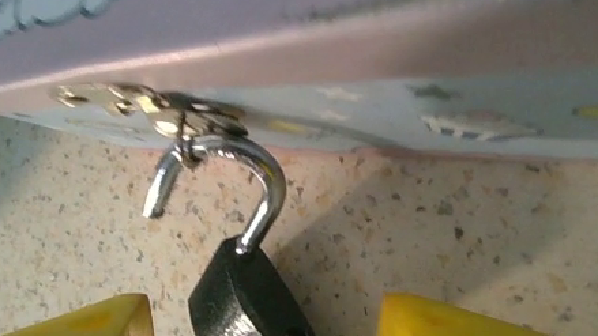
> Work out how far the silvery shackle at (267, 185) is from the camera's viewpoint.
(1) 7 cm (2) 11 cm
2
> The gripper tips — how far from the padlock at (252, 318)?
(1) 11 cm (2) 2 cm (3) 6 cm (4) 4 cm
2
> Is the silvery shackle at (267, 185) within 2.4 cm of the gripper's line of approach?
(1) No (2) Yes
2
